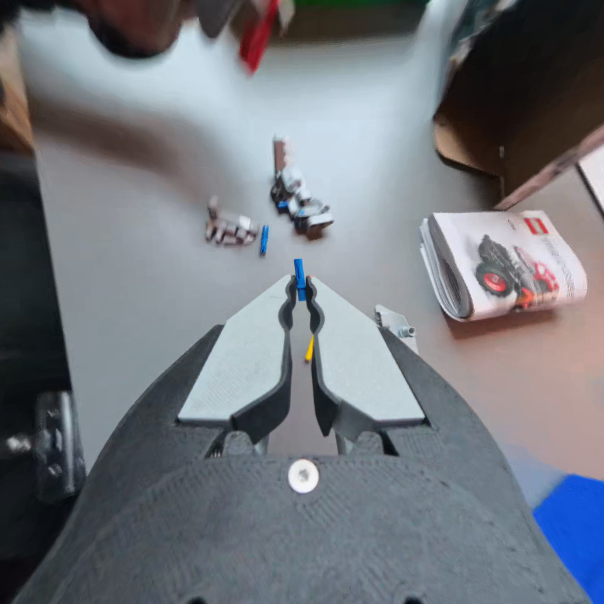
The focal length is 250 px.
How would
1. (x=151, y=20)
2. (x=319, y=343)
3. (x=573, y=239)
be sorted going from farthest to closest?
(x=573, y=239) > (x=151, y=20) > (x=319, y=343)

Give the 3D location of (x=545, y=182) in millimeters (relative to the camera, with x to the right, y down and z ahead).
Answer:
(222, -109, 231)

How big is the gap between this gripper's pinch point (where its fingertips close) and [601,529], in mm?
243

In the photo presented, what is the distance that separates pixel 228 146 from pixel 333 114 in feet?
0.382

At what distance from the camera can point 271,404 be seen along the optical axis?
2.72 inches

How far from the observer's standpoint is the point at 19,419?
0.551ft

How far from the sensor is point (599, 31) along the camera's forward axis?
21.3 cm

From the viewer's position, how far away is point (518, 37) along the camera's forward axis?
28.2cm

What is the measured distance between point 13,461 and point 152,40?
291 millimetres

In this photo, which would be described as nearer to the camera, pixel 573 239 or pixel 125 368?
pixel 125 368

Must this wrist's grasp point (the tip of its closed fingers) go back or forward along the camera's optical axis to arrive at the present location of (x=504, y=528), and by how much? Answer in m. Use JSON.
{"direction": "back", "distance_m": 0.107}

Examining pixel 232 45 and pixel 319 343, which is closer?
pixel 319 343

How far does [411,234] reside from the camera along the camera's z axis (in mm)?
243

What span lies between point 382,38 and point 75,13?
1.003 ft

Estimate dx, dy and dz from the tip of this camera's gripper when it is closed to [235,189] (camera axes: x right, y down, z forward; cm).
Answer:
(-5.7, -8.3, 6.7)

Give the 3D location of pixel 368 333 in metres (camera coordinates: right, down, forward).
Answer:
(0.024, 0.012, 0.092)

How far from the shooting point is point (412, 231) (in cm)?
24.4

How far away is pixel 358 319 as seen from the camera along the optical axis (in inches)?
3.91

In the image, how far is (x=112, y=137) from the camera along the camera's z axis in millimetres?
209

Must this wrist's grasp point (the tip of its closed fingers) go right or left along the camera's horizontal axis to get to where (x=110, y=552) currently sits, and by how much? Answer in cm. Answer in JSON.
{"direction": "left", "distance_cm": 3.0}

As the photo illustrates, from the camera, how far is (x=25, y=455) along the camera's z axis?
171 millimetres

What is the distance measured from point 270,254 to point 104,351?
136 millimetres

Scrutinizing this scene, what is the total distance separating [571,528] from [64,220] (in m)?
0.411

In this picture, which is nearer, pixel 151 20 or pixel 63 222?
pixel 151 20

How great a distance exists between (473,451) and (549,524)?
0.709 feet

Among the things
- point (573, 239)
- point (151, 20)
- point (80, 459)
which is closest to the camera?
point (151, 20)

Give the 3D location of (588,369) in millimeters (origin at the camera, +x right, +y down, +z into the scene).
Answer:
(271, 64, 240)
